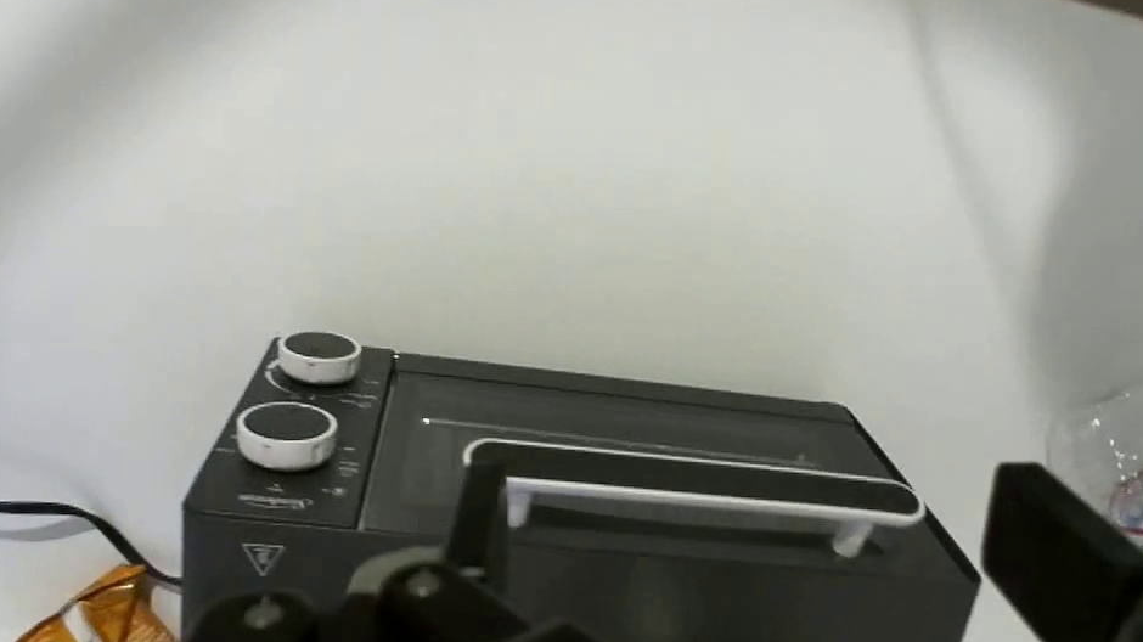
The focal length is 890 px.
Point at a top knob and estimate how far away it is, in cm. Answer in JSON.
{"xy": [317, 356], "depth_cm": 45.9}
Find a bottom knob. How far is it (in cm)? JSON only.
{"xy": [286, 432], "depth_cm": 39.0}
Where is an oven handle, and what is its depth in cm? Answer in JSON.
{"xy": [777, 493], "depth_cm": 38.7}
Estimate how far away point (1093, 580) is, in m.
0.127
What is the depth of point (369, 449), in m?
0.423
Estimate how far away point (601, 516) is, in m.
0.402
